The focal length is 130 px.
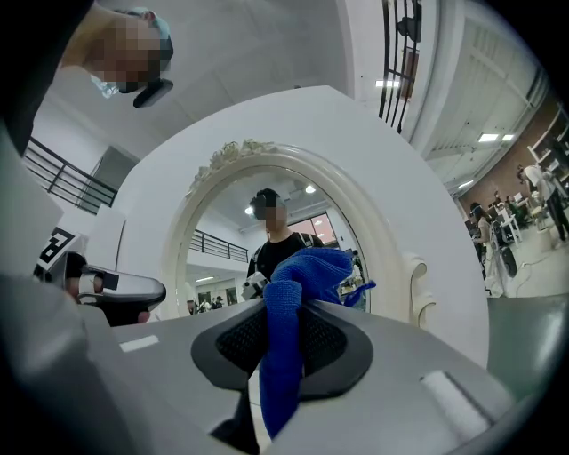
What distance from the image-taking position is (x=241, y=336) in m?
0.063

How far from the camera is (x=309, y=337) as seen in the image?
3.08 inches

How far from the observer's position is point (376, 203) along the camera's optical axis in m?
0.186

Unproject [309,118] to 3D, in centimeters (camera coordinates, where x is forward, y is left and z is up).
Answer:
(37.6, -8.6, 38.2)

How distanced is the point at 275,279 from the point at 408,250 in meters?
0.221

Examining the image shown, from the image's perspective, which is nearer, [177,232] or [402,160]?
[402,160]

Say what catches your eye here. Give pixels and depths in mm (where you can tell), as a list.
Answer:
- mirror (268, 232)
- cloth (298, 285): 92 mm

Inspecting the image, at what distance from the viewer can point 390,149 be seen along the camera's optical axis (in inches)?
10.08

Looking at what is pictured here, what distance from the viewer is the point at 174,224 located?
328 mm

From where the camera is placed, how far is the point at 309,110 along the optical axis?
1.310 feet

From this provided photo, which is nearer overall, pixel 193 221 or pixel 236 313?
pixel 236 313

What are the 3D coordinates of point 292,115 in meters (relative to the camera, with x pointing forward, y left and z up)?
(0.414, -0.029, 0.435)

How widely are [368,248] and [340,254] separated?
10.9 centimetres

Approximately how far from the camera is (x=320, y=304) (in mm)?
89

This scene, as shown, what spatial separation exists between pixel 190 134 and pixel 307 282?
120.6 cm

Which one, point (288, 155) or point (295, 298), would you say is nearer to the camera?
point (295, 298)

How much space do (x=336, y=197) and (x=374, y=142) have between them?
22.7 cm

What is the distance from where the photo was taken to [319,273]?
0.327 feet
